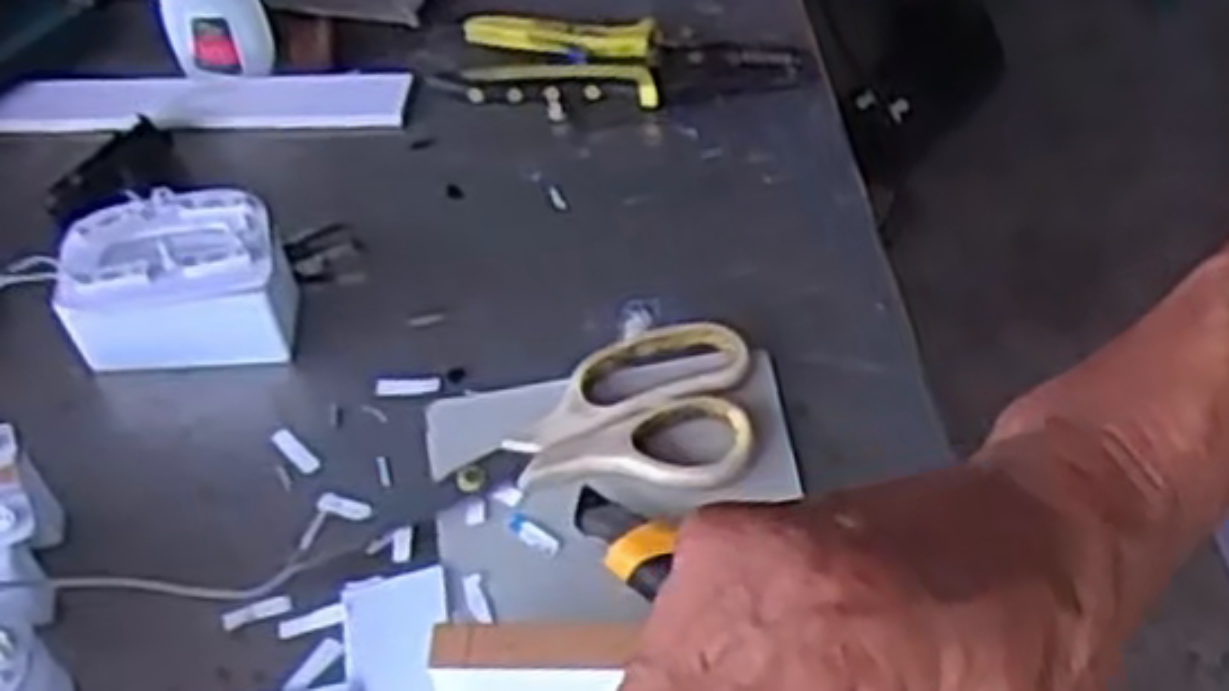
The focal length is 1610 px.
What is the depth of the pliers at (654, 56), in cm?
76.6
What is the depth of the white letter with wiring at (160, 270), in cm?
66.4
